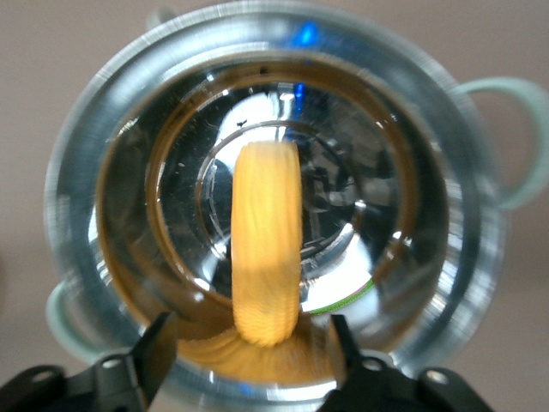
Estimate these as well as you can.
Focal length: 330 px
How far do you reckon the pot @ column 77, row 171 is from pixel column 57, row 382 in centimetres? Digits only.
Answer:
13.8
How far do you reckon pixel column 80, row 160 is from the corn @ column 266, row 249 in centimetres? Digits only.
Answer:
12.7
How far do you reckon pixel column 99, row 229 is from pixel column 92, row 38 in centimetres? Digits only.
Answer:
16.8
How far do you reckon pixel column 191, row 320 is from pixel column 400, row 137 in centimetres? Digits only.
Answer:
20.4
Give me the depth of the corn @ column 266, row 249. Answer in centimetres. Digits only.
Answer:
20.5
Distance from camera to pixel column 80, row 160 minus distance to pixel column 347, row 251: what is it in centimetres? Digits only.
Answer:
-7.8
